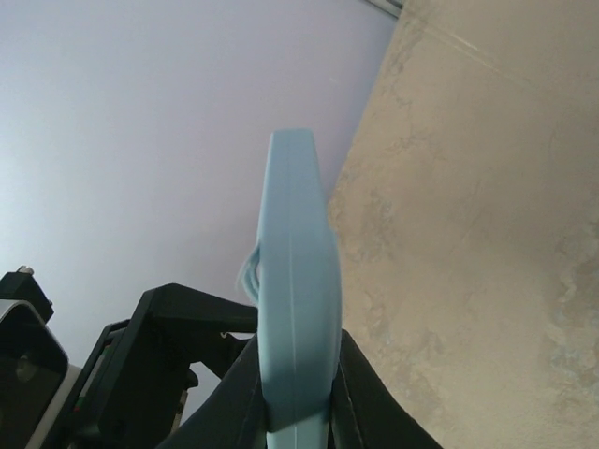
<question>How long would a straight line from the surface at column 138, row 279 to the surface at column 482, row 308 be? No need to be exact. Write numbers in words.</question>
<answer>six hundred nine millimetres</answer>
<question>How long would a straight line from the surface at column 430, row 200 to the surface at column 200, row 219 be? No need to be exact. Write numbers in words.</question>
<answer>four hundred forty-four millimetres</answer>
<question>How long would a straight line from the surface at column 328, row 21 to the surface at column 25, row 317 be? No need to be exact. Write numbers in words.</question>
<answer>seven hundred six millimetres</answer>
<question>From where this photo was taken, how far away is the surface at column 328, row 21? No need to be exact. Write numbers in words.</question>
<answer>six hundred eighty-two millimetres</answer>
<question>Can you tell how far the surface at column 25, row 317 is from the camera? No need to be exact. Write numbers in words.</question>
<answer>one hundred twenty-five millimetres</answer>
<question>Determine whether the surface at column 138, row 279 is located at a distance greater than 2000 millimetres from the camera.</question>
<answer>no</answer>
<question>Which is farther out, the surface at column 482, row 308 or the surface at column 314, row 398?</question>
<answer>the surface at column 482, row 308</answer>
